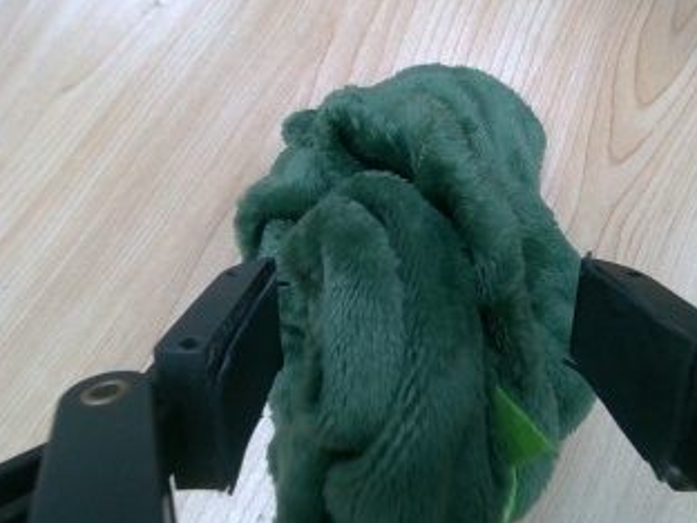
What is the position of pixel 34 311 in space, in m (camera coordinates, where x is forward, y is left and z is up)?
(0.196, 0.123, -0.020)

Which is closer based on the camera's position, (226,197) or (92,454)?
(92,454)

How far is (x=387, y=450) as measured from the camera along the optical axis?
0.09m

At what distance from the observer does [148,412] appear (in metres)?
0.06

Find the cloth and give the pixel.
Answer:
(416, 220)

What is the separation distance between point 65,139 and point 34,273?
5.9 cm

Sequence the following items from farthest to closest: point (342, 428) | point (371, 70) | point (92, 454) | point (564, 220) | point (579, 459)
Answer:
point (371, 70) → point (564, 220) → point (579, 459) → point (342, 428) → point (92, 454)

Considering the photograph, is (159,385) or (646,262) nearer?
(159,385)

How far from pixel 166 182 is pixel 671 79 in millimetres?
210

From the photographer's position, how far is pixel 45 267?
7.89 inches

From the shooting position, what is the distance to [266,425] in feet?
0.57

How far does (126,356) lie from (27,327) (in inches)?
1.69

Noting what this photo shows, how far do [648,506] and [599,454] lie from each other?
0.071 feet

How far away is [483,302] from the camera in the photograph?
3.43 inches

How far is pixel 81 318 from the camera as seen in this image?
0.19m

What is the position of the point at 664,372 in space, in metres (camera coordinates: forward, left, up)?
(0.071, -0.048, -0.017)

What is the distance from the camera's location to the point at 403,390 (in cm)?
9.2

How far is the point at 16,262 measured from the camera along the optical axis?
202 mm
